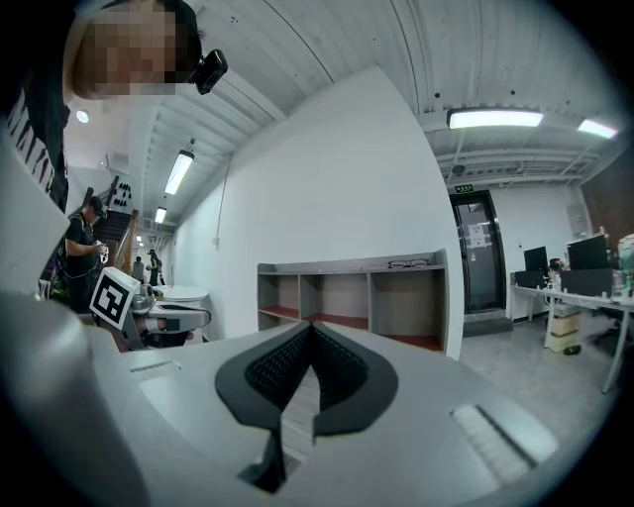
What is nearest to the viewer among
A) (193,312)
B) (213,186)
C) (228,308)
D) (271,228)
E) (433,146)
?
(193,312)

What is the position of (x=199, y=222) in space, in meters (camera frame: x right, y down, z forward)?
(-1.856, -0.445, 2.029)

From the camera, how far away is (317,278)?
0.75m

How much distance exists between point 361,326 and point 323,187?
70.7cm

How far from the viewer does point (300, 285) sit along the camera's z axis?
0.65 m

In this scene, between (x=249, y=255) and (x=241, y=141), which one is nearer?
(x=249, y=255)

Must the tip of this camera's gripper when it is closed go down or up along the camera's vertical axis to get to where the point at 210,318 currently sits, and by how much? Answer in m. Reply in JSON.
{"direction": "down", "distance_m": 0.062}

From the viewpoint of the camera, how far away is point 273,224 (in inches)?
38.58

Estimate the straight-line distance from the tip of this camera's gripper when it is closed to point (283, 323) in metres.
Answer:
0.84

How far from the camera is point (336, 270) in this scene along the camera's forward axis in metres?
0.56

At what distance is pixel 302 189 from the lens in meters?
0.88

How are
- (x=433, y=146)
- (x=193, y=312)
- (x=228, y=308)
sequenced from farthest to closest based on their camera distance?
1. (x=433, y=146)
2. (x=228, y=308)
3. (x=193, y=312)

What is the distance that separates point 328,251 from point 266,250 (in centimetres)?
47.0

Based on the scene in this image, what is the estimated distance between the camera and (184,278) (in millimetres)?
2326

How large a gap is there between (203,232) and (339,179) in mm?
2035

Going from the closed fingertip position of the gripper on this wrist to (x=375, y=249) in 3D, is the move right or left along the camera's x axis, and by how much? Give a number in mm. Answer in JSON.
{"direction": "right", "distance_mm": 266}

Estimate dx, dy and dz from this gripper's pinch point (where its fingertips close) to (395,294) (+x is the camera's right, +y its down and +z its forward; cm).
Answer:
(33.3, 12.8, 44.4)

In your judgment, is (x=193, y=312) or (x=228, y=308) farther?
(x=228, y=308)

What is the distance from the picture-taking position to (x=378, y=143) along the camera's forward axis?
642mm

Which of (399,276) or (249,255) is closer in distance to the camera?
(399,276)

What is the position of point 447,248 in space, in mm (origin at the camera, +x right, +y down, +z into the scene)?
(500, -7, 458)

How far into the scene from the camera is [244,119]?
49.24 inches

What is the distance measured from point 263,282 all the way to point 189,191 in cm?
313.8

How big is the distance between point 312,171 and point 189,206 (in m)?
3.48

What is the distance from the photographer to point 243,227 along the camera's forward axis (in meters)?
1.20

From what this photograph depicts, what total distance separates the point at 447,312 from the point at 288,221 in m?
0.88

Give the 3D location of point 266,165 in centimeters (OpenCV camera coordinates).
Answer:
(-41.1, -71.7, 114.1)
